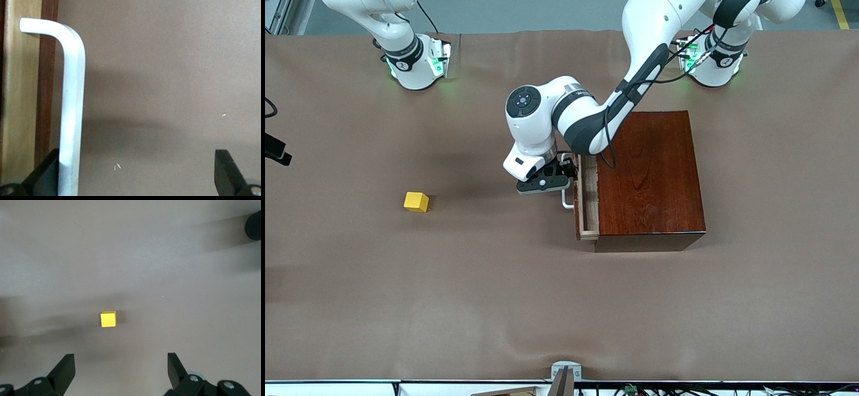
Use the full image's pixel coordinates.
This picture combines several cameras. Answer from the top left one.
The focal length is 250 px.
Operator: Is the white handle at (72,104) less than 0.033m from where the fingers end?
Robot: No.
